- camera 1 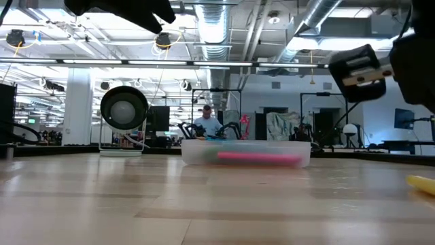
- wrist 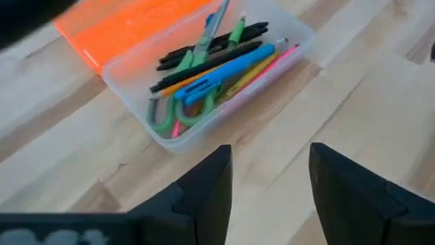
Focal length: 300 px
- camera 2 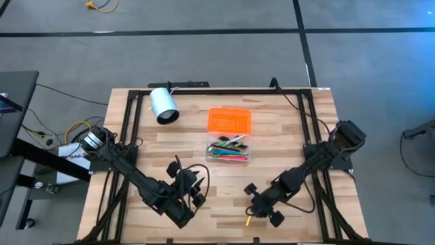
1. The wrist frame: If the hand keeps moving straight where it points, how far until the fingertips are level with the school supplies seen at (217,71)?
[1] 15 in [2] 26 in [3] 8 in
3
